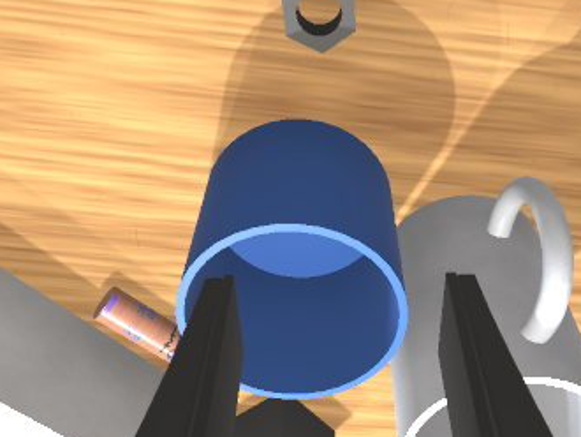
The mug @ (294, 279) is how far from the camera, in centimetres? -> 33.2cm
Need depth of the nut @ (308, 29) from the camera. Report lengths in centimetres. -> 26.3cm
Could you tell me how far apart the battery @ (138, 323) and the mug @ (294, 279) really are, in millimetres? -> 78mm
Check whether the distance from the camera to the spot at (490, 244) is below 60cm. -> yes
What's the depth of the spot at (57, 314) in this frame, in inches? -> 13.7in
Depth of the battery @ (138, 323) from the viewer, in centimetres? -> 33.7cm
